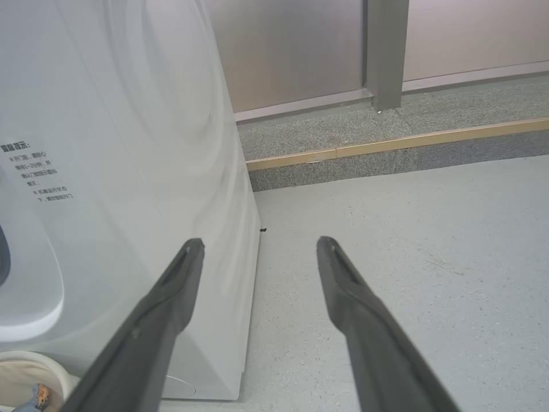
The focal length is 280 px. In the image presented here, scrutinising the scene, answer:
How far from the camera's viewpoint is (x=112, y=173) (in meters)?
0.21

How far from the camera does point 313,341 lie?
0.54 meters

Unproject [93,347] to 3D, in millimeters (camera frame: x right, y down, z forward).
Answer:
(-233, 182, 347)

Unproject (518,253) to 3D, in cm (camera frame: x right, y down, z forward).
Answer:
(52.8, 10.4, 62.5)

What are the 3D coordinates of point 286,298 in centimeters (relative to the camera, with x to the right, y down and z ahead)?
(2.5, 20.3, 62.4)

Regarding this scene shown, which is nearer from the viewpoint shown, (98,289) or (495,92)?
(98,289)

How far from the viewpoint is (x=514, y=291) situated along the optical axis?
560 millimetres

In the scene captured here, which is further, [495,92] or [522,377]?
[495,92]

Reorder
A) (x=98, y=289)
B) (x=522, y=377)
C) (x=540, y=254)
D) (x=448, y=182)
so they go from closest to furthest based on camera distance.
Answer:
(x=98, y=289)
(x=522, y=377)
(x=540, y=254)
(x=448, y=182)

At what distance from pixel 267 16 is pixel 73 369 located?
3.627 ft

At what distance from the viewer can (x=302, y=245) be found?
742 mm

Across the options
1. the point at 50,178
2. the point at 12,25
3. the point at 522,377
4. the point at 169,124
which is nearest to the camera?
the point at 12,25

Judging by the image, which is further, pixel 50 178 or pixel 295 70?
pixel 295 70

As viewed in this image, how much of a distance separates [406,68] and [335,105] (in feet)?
0.96

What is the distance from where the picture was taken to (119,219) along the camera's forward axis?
22.0 centimetres

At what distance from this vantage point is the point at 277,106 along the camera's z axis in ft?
3.74

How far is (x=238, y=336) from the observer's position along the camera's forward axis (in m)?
0.49

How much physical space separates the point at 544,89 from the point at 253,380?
4.183ft

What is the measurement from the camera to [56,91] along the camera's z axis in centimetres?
16.9

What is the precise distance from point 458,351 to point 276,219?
0.51m

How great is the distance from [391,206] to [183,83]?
2.154ft

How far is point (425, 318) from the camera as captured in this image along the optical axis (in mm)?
544

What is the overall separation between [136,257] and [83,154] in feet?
0.33
